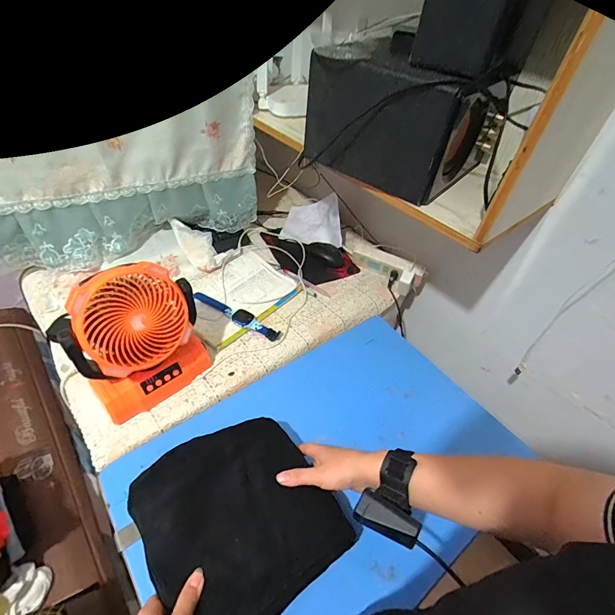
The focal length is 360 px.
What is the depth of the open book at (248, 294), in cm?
83.4
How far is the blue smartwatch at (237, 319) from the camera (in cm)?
78.3
